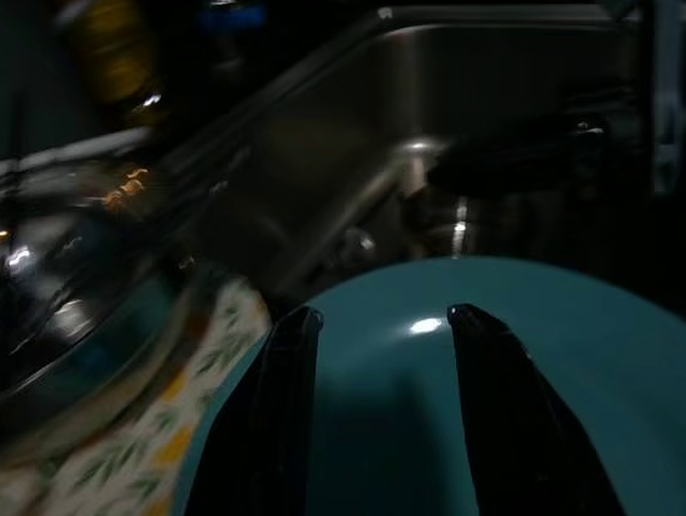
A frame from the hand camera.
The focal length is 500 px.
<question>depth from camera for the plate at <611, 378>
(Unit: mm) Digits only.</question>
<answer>199</answer>
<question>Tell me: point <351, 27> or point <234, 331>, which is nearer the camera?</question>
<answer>point <234, 331></answer>
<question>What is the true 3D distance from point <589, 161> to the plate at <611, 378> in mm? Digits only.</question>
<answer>103</answer>
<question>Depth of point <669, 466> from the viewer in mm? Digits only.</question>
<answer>171</answer>
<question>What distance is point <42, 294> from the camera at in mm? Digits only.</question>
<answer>230</answer>
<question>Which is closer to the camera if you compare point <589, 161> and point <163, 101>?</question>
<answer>point <589, 161></answer>
